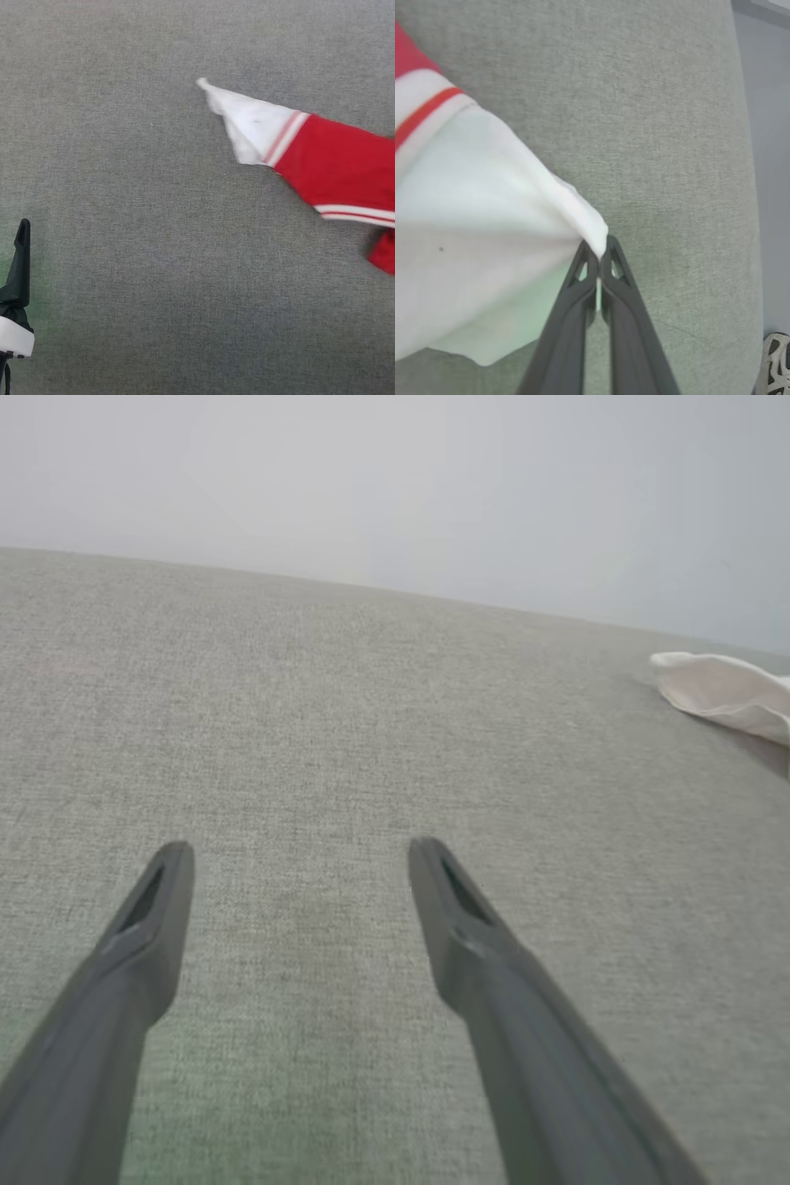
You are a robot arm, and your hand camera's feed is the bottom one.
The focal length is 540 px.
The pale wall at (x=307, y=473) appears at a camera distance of 43.4 centimetres.
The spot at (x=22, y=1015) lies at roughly 12.1 centimetres from the camera.
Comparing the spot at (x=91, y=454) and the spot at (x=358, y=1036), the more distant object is the spot at (x=91, y=454).
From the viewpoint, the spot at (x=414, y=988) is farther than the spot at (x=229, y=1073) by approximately 2.6 centimetres.
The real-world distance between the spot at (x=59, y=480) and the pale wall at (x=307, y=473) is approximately 20.7 centimetres.
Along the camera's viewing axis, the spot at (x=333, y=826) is 18.5 centimetres out.
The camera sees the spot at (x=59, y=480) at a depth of 39.7 centimetres.
